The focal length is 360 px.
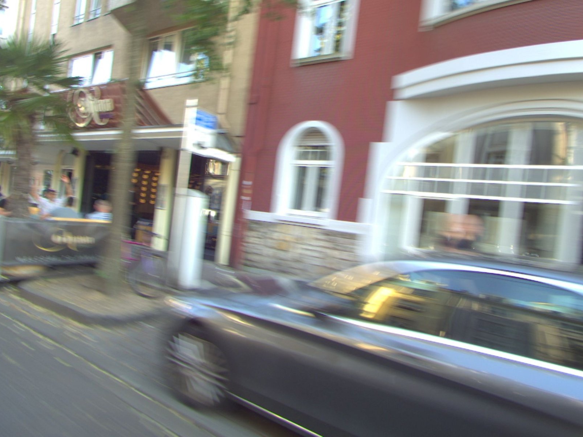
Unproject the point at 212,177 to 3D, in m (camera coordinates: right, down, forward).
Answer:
(-7.62, -3.86, 35.05)

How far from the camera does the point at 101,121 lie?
38.6 feet

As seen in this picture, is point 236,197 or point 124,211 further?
point 236,197

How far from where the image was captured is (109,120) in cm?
1003

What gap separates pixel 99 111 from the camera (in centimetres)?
1010

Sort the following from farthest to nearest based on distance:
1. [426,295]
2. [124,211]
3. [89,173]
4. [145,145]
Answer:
[89,173]
[145,145]
[124,211]
[426,295]

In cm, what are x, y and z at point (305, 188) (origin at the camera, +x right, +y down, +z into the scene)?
(35, -73, 897)

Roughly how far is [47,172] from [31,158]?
549 inches

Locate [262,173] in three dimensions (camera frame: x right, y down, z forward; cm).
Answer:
(-70, -104, 870)

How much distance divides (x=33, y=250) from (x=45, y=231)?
324mm

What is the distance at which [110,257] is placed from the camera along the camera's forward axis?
16.9 feet

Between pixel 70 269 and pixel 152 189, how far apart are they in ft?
31.1

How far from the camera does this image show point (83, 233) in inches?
248

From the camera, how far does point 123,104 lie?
5162mm

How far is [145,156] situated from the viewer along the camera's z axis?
12526 millimetres

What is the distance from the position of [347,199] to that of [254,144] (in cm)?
284

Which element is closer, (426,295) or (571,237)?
(426,295)

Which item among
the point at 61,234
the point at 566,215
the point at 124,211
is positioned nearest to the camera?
the point at 124,211

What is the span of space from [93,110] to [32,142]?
4.79m

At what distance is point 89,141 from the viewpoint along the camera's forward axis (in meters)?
11.0

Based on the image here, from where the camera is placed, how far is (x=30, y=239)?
5.61m

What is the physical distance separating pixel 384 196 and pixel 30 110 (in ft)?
20.5

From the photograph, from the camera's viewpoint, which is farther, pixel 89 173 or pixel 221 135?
pixel 89 173
